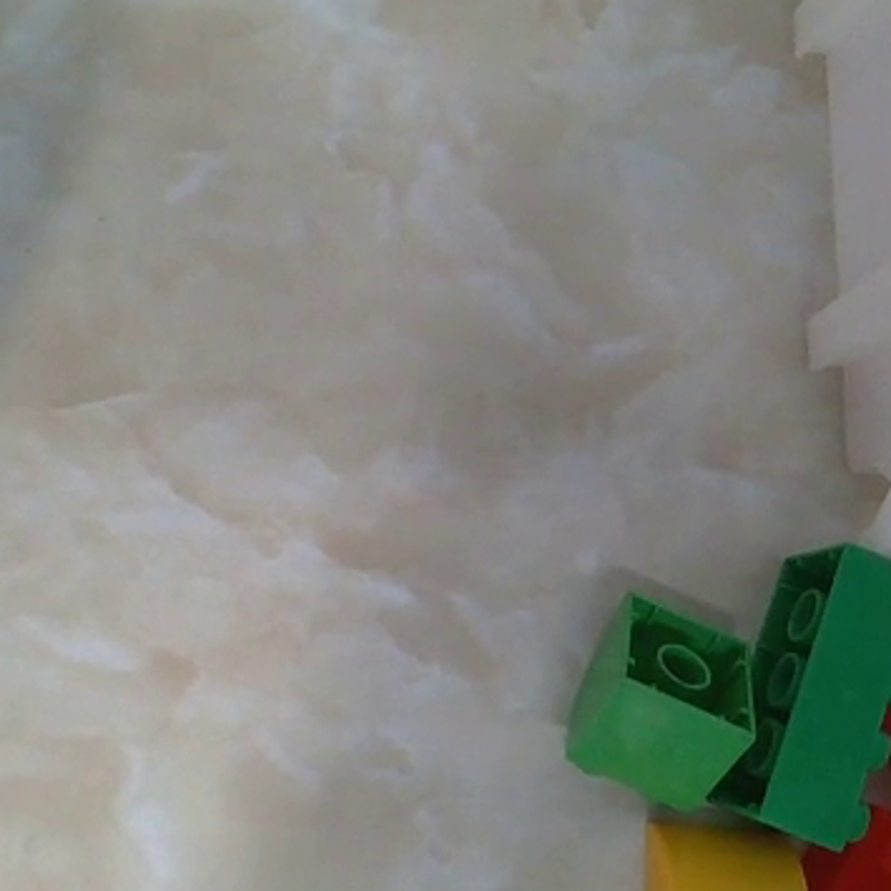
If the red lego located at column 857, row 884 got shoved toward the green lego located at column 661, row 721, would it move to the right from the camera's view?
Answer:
no
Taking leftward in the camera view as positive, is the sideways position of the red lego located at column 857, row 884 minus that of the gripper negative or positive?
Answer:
negative
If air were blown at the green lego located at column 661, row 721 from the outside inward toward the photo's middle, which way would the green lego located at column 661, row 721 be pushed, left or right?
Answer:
left
